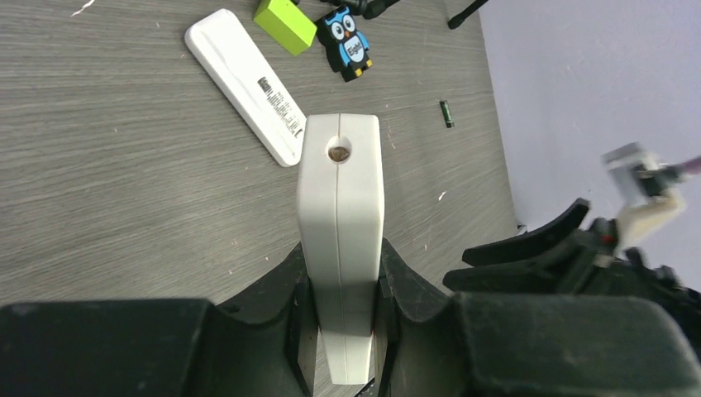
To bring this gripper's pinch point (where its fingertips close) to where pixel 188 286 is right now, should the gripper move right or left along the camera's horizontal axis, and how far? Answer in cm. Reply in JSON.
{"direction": "left", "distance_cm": 11.4}

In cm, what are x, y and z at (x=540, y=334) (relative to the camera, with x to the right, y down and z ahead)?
(1.7, 1.2, 3.2)

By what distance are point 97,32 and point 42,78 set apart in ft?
0.151

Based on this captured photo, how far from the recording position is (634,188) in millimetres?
236

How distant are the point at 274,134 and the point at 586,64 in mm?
612

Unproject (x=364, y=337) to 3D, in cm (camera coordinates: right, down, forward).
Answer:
(0.5, 4.8, 12.4)

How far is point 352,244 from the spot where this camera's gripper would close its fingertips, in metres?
0.064

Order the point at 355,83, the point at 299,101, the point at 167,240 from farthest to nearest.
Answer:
the point at 355,83, the point at 299,101, the point at 167,240

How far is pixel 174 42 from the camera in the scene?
0.263 metres

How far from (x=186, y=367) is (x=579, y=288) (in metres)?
0.277

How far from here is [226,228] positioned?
281 millimetres

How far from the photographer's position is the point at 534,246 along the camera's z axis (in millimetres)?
322

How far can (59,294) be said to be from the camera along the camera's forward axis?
20.3 cm

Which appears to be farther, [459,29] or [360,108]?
[459,29]

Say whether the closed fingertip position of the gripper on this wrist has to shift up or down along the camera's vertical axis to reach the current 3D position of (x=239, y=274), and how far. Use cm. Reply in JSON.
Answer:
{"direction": "down", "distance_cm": 4.2}

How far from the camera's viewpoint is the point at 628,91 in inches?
23.72

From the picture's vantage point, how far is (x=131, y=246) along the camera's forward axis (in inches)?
9.12

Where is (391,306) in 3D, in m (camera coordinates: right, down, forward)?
(0.009, 0.024, 0.080)

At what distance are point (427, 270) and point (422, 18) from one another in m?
0.370

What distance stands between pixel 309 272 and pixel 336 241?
17 millimetres

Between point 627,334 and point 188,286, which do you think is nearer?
point 627,334

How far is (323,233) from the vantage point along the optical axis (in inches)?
3.29

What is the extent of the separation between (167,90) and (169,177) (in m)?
0.063

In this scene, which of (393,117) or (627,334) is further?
(393,117)

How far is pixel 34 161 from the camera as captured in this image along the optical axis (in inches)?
7.88

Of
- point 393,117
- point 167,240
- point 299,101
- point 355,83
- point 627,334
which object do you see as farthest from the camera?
point 393,117

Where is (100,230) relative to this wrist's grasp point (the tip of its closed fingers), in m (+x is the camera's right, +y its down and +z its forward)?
(-0.152, 0.001, 0.071)
